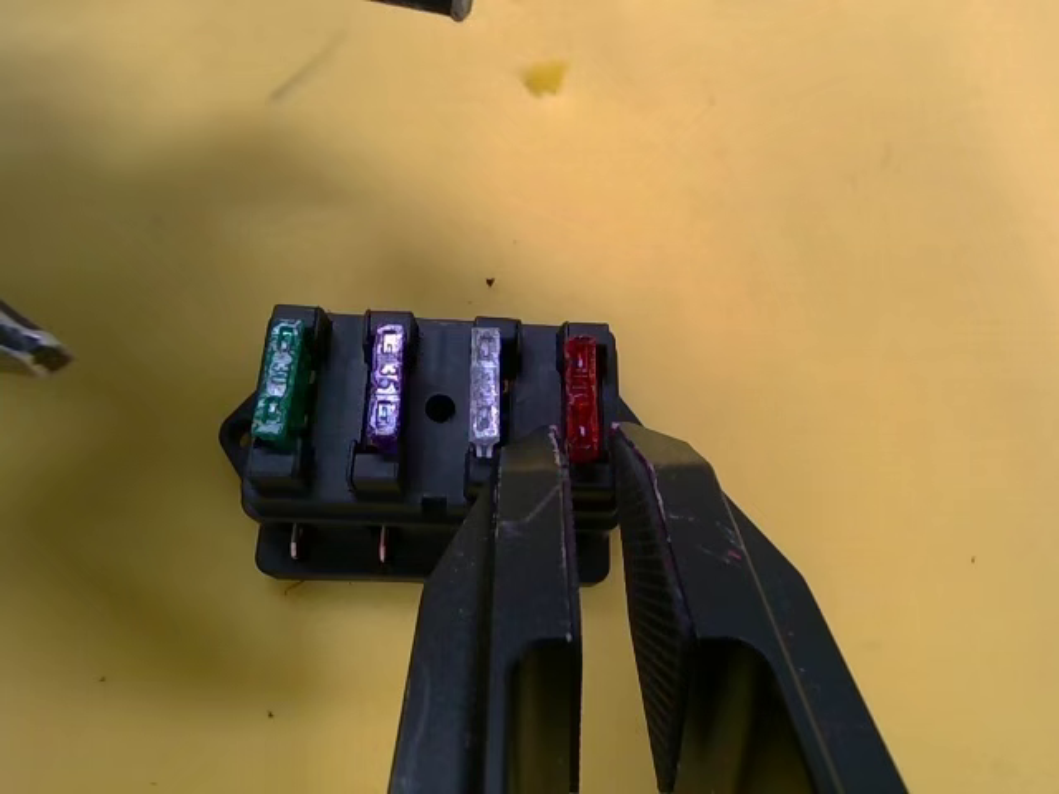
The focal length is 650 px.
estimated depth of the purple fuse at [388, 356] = 4.4 inches
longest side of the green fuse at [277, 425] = 0.8 inches
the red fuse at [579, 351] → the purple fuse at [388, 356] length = 1.3 inches
